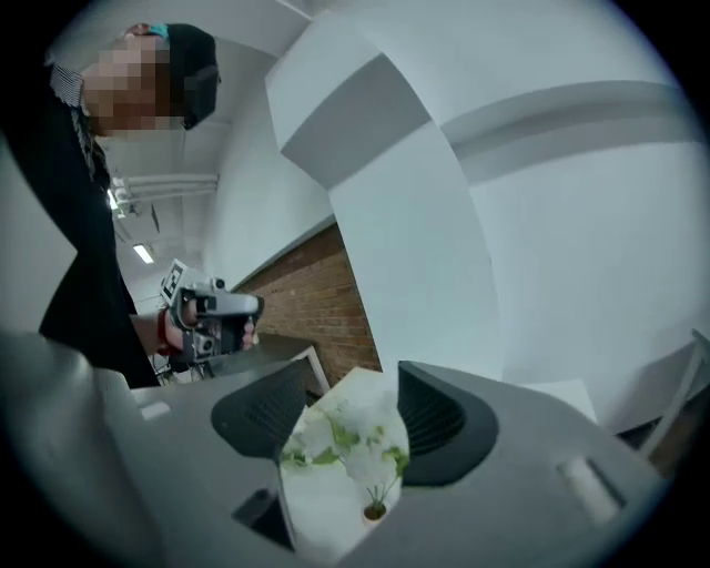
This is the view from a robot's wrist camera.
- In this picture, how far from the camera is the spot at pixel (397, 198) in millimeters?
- 421 millimeters or so.
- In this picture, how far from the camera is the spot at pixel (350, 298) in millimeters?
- 899 millimeters or so.
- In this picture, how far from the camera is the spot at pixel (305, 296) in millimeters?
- 1163 millimeters or so.
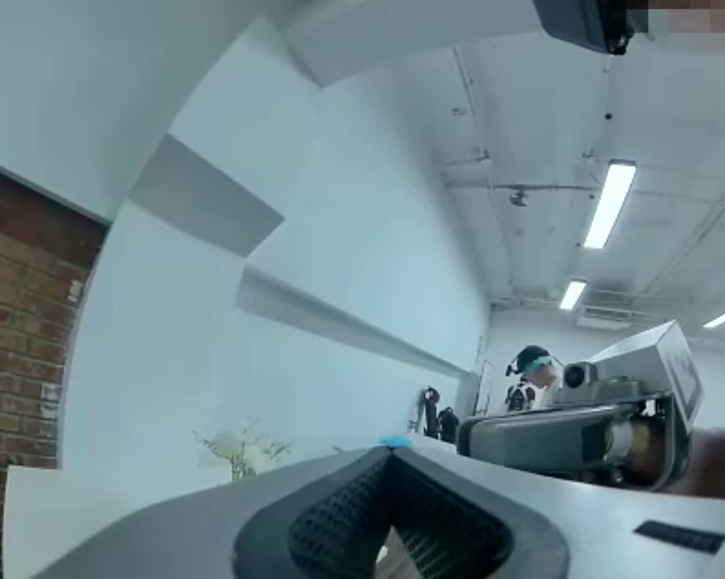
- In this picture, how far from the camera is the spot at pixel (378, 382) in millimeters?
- 2056 millimeters or so.
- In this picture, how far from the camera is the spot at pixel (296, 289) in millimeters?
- 1154 millimeters or so.
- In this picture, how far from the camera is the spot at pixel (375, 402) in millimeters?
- 2028 millimeters or so.
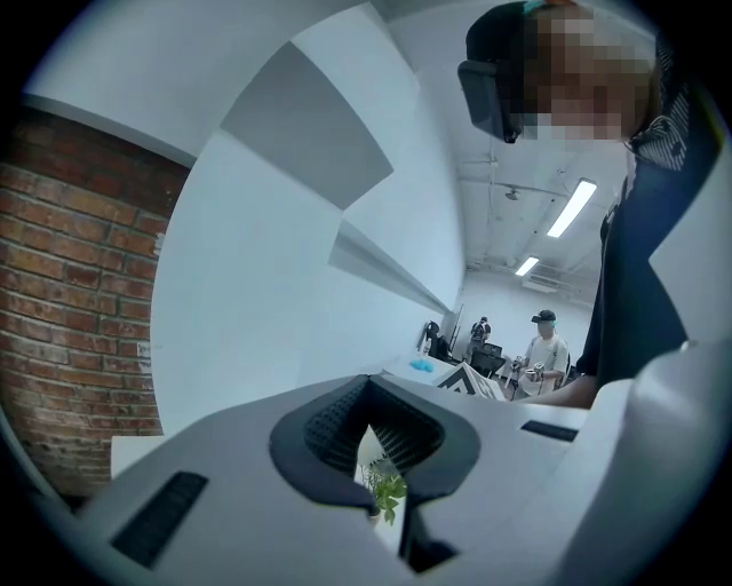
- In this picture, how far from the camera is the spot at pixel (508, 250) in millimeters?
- 3280 millimeters or so.
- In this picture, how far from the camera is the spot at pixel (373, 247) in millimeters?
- 823 millimeters or so.
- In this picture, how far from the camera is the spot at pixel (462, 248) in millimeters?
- 3226 millimeters or so.
